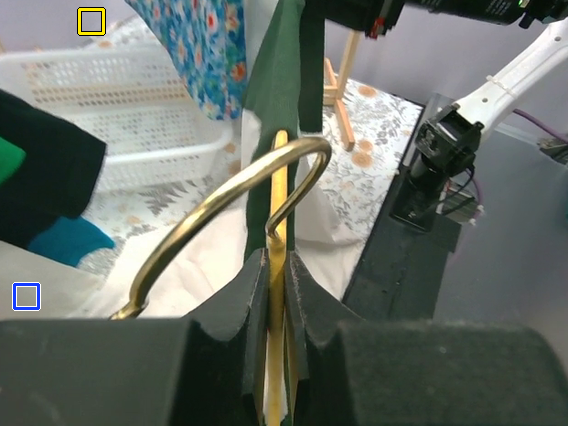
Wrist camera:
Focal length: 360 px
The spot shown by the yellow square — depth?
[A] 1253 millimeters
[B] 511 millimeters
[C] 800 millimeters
C

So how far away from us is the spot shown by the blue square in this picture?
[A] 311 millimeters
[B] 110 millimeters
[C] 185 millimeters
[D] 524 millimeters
A

